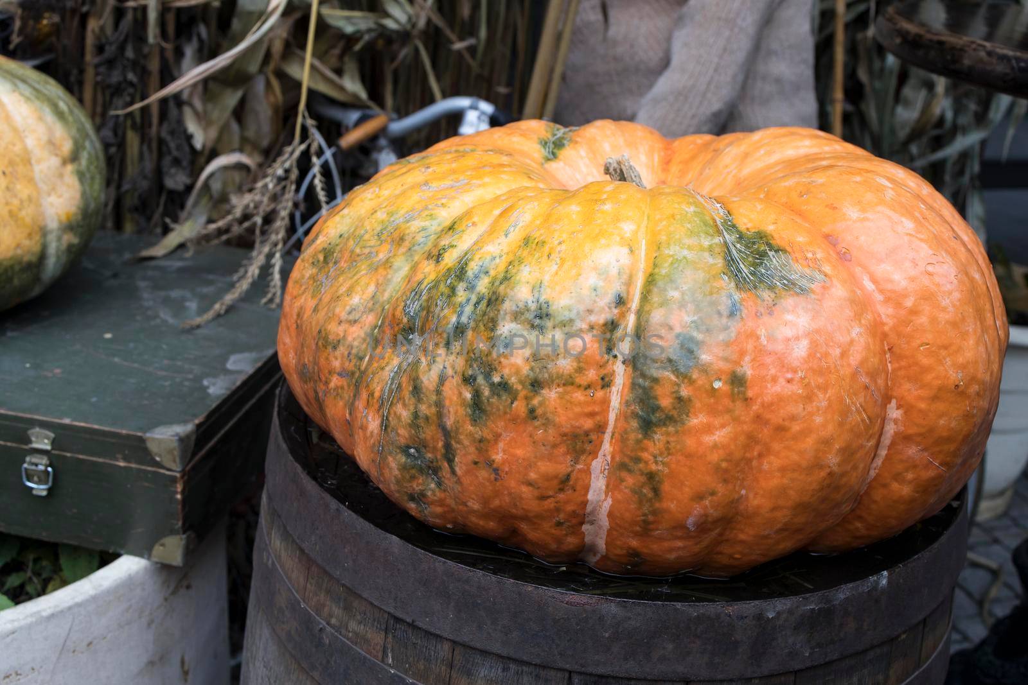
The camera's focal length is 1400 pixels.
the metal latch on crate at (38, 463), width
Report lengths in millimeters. About 28 mm.
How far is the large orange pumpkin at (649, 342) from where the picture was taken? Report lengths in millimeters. About 936 mm.
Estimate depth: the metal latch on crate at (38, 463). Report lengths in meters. About 1.243 m.
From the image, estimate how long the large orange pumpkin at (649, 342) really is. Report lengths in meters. About 0.497 m.
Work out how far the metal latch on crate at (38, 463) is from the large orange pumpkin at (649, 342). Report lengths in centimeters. About 60.8 cm.
